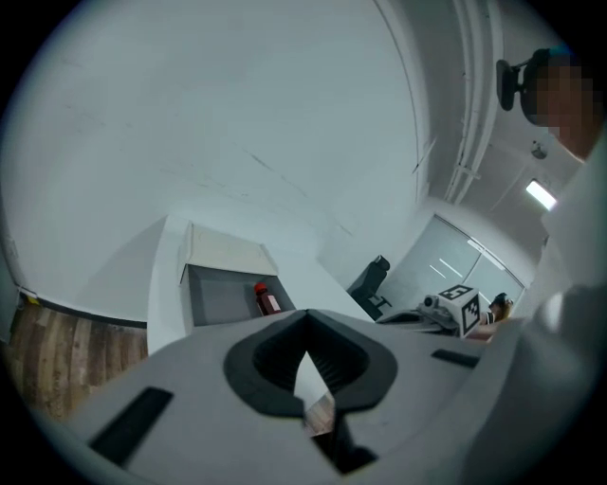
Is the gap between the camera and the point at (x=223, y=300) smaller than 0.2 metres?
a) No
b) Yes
a) No

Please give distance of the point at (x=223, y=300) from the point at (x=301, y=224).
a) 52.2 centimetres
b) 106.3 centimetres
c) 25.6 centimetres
a) 52.2 centimetres

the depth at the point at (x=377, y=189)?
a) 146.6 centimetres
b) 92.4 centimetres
b) 92.4 centimetres

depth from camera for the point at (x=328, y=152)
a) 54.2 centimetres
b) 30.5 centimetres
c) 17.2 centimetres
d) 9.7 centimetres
a) 54.2 centimetres

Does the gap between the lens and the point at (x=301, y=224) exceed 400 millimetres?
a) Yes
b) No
a) Yes

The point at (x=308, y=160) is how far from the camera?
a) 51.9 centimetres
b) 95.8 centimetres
a) 51.9 centimetres

